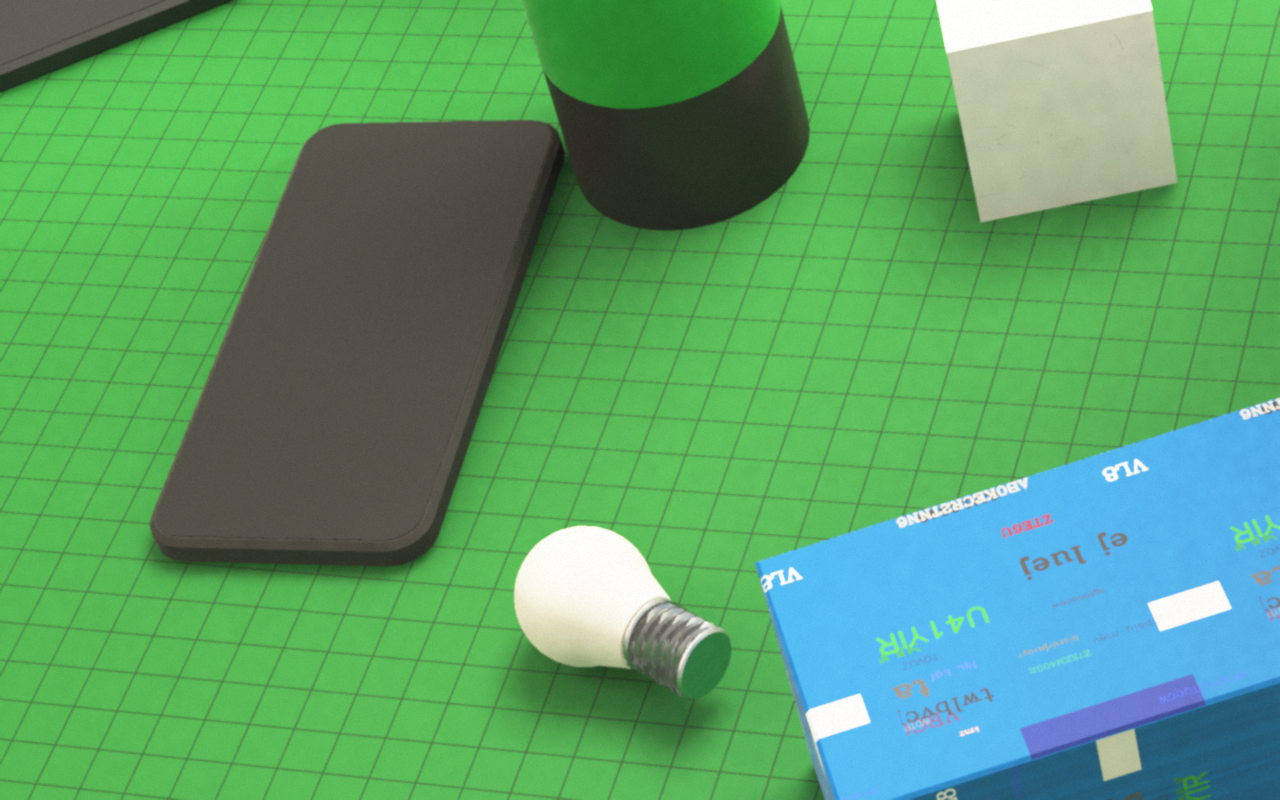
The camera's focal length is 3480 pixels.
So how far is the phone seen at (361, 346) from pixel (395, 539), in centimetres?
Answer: Approx. 6.6 centimetres
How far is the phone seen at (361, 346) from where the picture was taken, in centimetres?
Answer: Approx. 83.4 centimetres
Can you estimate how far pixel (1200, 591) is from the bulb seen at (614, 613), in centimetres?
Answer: Approx. 13.9 centimetres
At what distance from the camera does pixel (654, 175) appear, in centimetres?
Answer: Approx. 83.9 centimetres
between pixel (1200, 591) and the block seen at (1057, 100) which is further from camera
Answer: The block seen at (1057, 100)
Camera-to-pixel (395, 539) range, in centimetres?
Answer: Approx. 78.6 centimetres
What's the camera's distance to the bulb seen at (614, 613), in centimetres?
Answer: Approx. 73.5 centimetres
